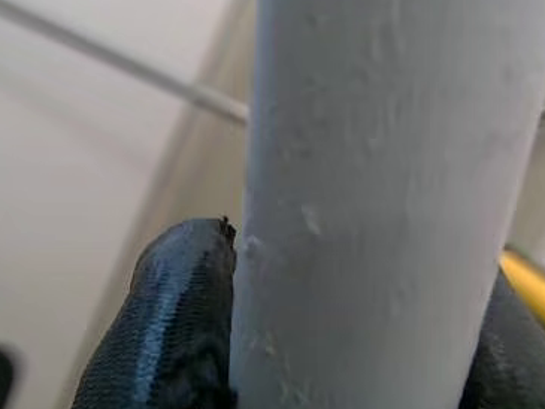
Q1. For this image, determine the depth of the surface at x=402, y=42. No need to be exact.
A1. 2 inches

Q2. Looking at this photo, what's the depth of the surface at x=148, y=272? No need to be exact.
A2. 3 inches

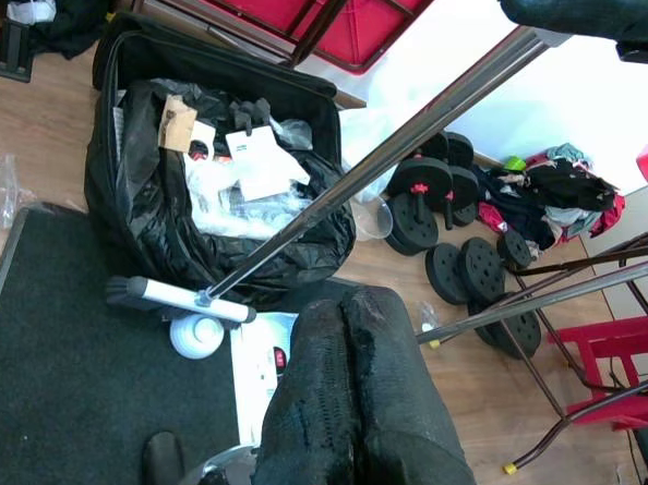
Q3. For this image, determine the depth of the surface at x=76, y=352. No need to be exact.
A3. 28 inches

Q4. Looking at this photo, what's the depth of the surface at x=107, y=67? No need to be exact.
A4. 27 inches

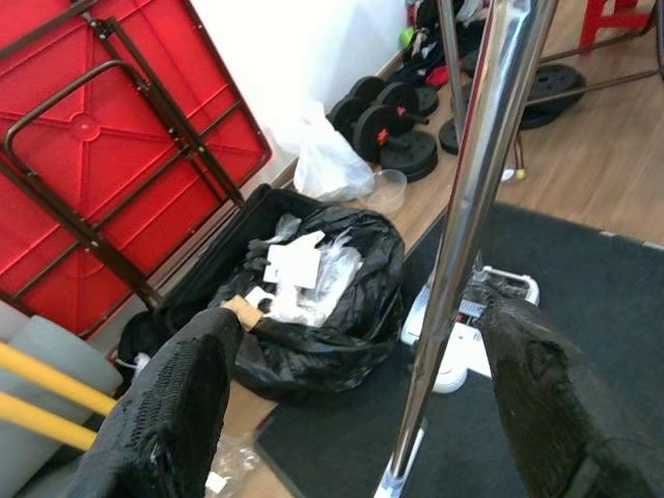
Q5. For this image, determine the depth of the surface at x=272, y=431. No need to be exact.
A5. 39 inches

Q6. Looking at this photo, what's the depth of the surface at x=118, y=140? No need to be exact.
A6. 41 inches

